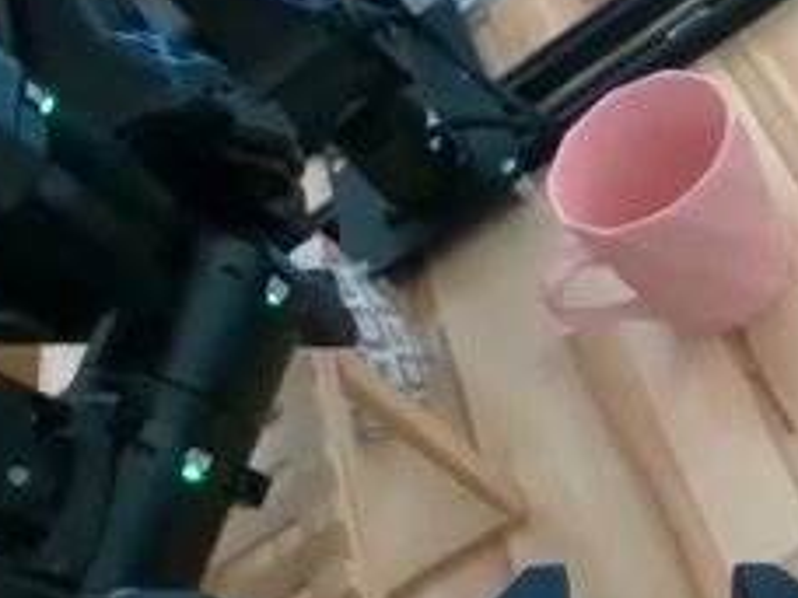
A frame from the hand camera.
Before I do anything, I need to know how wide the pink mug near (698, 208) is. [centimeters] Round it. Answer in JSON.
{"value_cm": 10}
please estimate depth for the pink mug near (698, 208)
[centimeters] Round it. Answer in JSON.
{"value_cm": 47}
